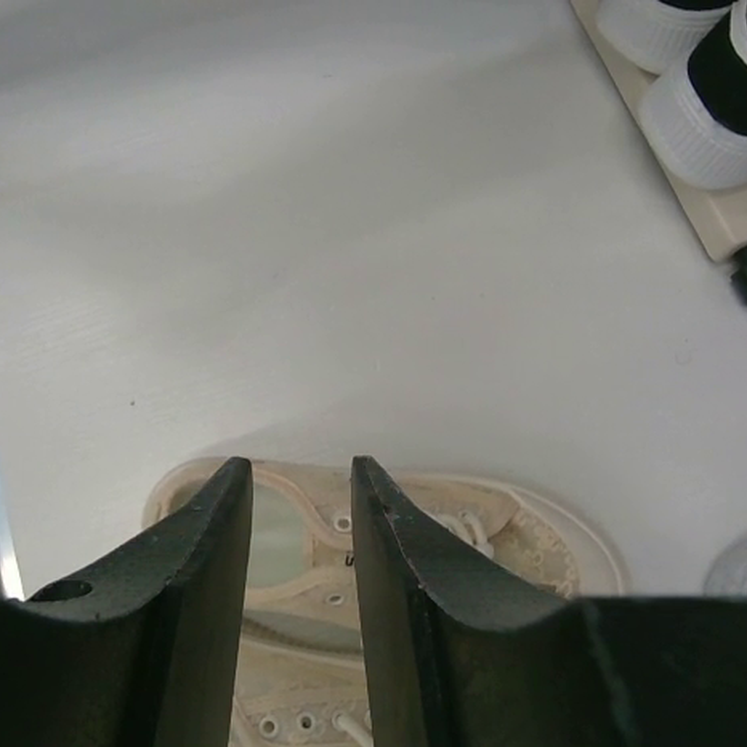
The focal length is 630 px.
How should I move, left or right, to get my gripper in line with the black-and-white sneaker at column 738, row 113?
right
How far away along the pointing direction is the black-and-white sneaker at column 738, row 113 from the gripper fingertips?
228 millimeters
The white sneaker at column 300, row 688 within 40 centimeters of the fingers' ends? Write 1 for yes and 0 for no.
1
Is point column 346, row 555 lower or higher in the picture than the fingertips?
lower
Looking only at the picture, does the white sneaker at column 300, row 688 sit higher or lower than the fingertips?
lower
